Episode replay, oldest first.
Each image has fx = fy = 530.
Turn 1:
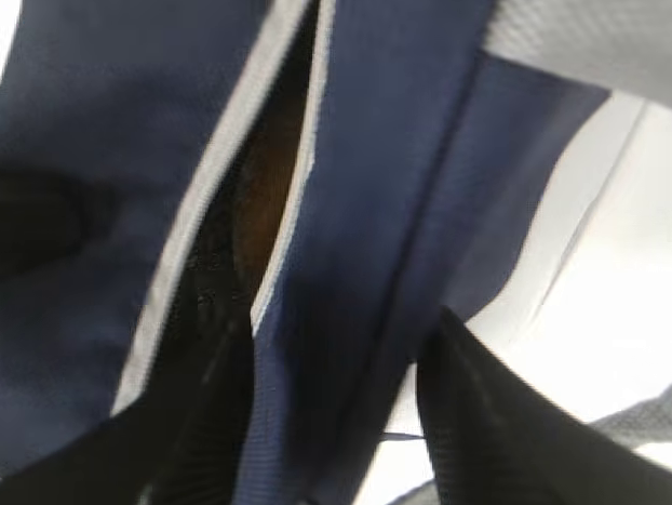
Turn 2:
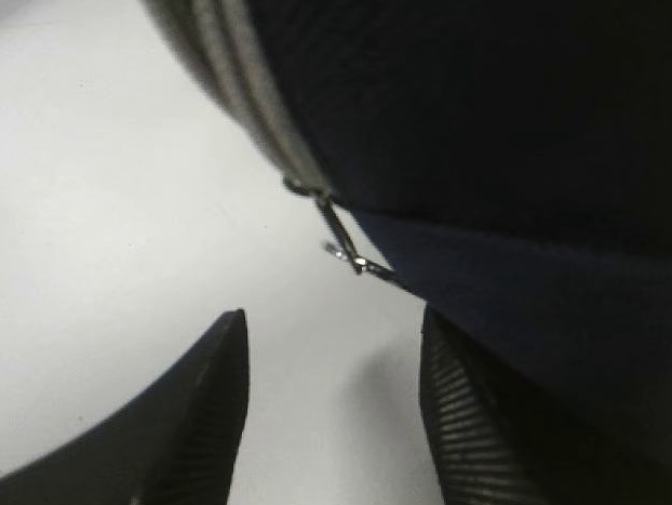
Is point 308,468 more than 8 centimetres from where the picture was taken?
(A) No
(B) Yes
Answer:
B
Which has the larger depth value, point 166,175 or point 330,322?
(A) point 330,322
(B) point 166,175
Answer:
B
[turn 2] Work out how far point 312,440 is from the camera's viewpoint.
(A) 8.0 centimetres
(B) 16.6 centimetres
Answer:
B
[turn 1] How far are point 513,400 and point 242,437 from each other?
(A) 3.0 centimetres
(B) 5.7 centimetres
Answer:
B
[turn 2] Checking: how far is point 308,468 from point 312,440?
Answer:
0.8 centimetres
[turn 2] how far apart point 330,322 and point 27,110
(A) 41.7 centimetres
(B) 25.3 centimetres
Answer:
B
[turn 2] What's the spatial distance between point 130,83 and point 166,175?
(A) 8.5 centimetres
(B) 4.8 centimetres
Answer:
A
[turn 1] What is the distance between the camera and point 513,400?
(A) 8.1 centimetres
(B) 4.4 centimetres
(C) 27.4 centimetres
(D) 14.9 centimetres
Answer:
A
